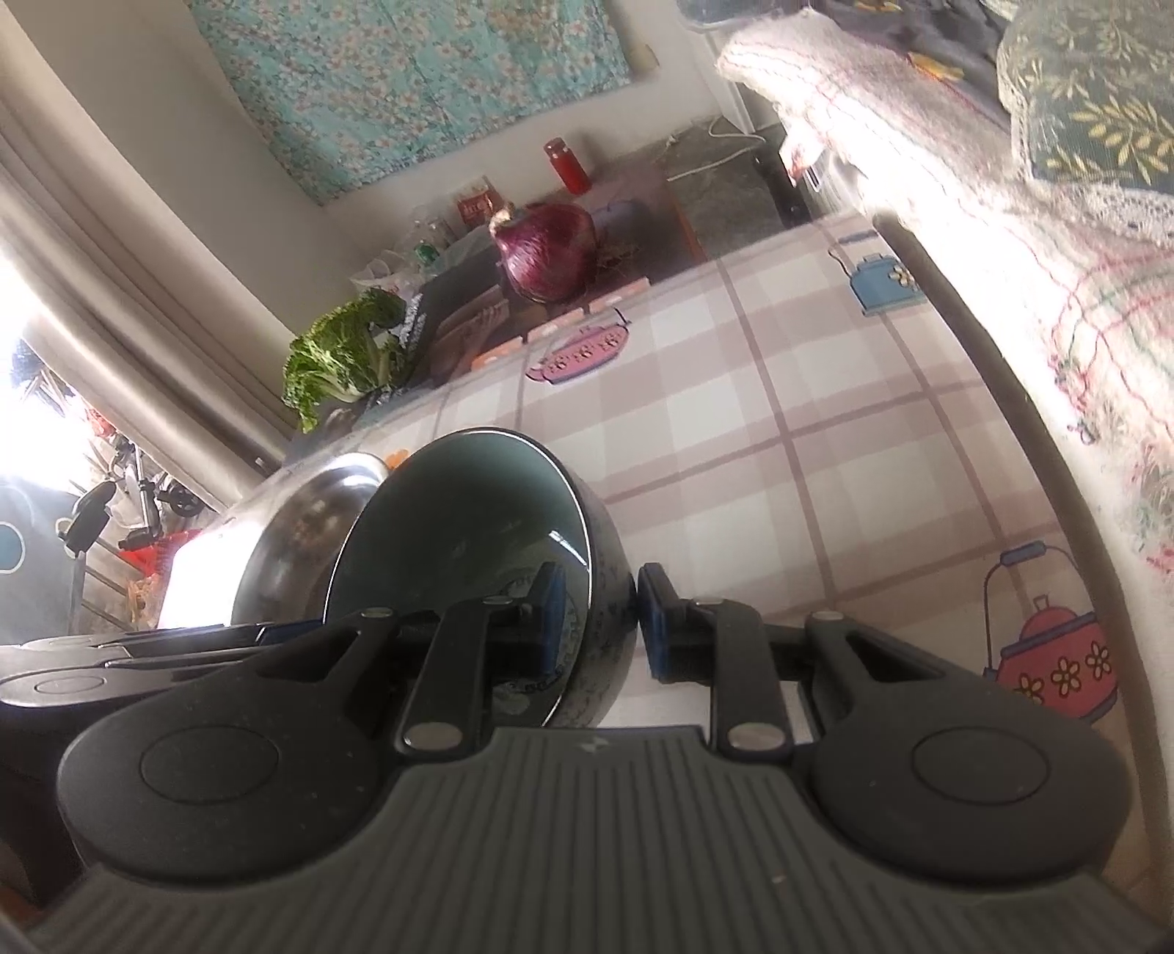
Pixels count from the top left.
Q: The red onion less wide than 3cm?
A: no
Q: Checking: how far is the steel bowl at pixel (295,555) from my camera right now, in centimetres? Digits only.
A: 33.2
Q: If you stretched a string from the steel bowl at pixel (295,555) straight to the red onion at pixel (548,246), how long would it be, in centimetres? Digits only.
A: 31.2
